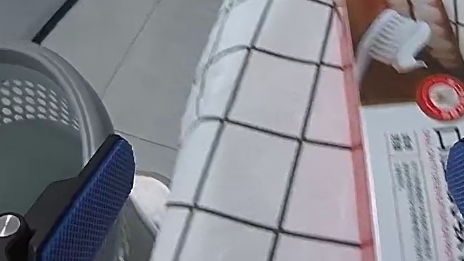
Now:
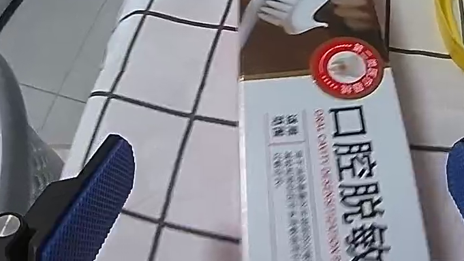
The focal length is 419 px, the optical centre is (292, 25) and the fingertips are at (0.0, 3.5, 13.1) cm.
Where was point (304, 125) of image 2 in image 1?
[416, 142]
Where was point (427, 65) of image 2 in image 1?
out of view
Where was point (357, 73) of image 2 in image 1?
[452, 102]
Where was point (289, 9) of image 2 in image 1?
[394, 50]
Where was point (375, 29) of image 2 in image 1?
[461, 68]
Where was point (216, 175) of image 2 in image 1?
[324, 189]
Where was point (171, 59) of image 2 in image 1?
[278, 90]
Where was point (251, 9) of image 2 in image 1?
[362, 49]
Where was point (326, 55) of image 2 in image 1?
[427, 87]
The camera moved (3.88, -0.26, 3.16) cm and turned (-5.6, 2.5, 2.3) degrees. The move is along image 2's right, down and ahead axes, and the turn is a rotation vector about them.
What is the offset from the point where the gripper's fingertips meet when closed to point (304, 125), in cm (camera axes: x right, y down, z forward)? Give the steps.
Match in image 1: (416, 142)
Lens distortion: too large to triangulate
Depth by eye ≈ 12.6 cm
Right of the camera = (x - centre x) · depth / focal length = (304 - 292) · 12.6 / 419 = 0.4 cm
Down from the camera = (y - centre y) · depth / focal length = (125 - 25) · 12.6 / 419 = 3.0 cm
From the fingertips = (right, down, depth) - fingertips = (0.4, 3.0, 12.6) - (0.0, 3.5, 13.1) = (0.4, -0.5, -0.5) cm
If I closed now, would that point be between the fingertips? yes
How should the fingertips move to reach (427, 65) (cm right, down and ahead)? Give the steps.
Match in image 1: out of view, so can't triangulate
Depth by eye ≈ 18.0 cm
Right of the camera ≈ 6.0 cm
Down from the camera ≈ 1.8 cm
From the fingertips = (right, down, depth) - fingertips = (6.0, 1.8, 18.0) - (0.0, 3.5, 13.1) = (6.0, -1.7, 4.9) cm
If I closed now, would that point be between the fingertips? no
